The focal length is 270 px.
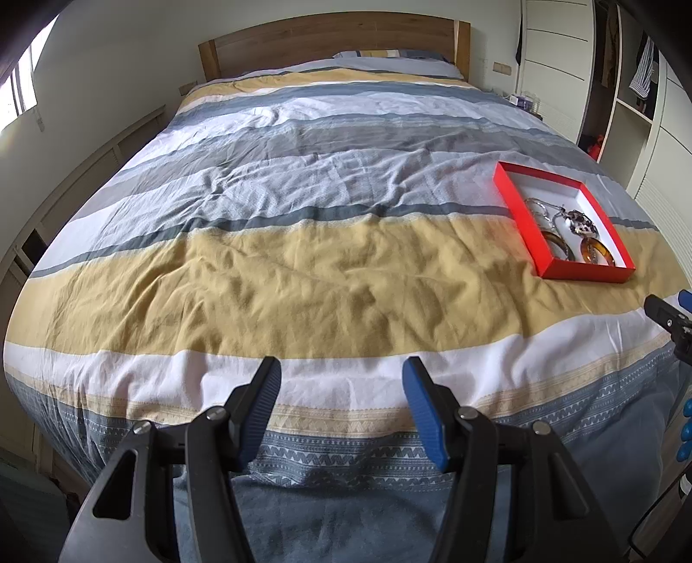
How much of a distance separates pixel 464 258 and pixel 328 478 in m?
0.23

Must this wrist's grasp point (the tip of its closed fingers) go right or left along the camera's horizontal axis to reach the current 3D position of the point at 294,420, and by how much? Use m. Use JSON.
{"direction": "left", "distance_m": 0.031}

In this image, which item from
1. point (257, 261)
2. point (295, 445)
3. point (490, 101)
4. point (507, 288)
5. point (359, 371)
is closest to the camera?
point (295, 445)

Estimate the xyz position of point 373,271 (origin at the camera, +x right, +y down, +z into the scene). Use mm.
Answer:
(30, -19, 251)

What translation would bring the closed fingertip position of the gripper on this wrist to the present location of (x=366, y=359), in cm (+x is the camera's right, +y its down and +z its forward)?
(1.9, 1.8, 7.1)

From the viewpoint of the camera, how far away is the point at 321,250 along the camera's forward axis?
0.904ft

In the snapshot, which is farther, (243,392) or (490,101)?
(490,101)

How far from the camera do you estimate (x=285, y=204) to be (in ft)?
1.11

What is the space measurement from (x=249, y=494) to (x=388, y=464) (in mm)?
99

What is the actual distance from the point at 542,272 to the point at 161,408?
0.41 m

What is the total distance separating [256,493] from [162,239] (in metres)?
0.34

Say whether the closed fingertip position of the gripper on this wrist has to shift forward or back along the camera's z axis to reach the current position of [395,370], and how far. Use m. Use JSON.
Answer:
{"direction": "forward", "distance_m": 0.062}

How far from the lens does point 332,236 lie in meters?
0.29

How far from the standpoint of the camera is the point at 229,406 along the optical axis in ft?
0.25

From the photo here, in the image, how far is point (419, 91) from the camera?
0.81 m

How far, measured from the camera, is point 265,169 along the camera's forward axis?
405 mm

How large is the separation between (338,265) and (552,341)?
22.1cm

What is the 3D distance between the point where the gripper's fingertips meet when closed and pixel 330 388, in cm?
5.8

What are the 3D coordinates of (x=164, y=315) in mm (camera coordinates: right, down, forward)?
(-190, 25, 237)

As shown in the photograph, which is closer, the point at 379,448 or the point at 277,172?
the point at 379,448

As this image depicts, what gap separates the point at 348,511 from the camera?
0.13 m

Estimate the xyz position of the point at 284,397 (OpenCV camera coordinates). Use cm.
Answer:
(-4.0, 7.3, 16.9)

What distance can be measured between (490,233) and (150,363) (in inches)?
15.76

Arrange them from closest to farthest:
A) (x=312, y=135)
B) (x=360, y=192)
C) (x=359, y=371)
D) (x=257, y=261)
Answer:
(x=359, y=371)
(x=257, y=261)
(x=360, y=192)
(x=312, y=135)

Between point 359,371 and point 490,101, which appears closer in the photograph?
point 359,371

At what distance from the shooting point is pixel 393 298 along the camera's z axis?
22.8 cm

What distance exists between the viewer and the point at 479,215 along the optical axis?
0.30 metres
